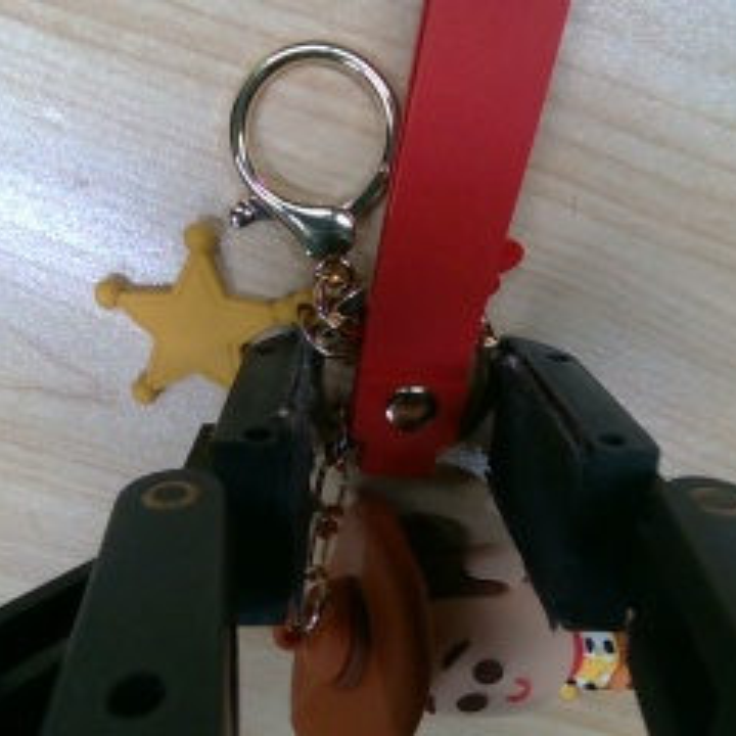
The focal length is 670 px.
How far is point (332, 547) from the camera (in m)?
0.093
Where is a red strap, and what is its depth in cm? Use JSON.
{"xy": [486, 38], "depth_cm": 7.1}
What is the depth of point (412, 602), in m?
0.081
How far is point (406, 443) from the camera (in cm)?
9.1
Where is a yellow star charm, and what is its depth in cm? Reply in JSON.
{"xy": [203, 323], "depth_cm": 10.3}
